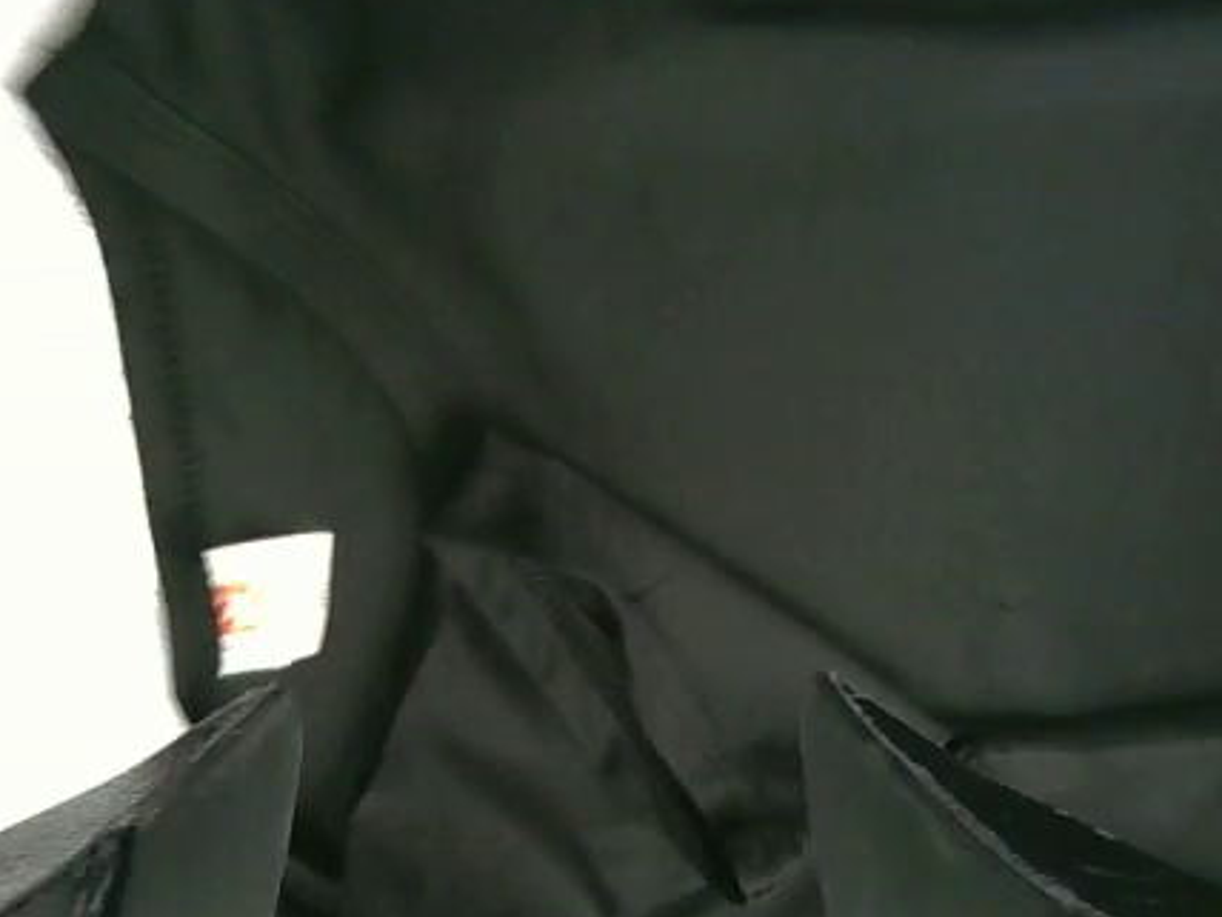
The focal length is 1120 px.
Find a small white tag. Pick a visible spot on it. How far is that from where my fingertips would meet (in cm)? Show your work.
Where the fingertips would meet: pixel (545, 701), depth: about 14.9 cm
Small white tag: pixel (266, 584), depth: about 24.2 cm
Ahead = object depth - fingertip depth = 24.2 - 14.9 = 9.3 cm
Right of the fingertips: about -6.1 cm
Down from the fingertips: about -1.4 cm
Total distance = sqrt(ahead^2 + right^2 + down^2) = sqrt(9.3^2 + (-6.1)^2 + (-1.4)^2) = 11.2 cm
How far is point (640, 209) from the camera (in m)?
0.217
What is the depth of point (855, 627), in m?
0.278
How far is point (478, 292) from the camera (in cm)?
21.9
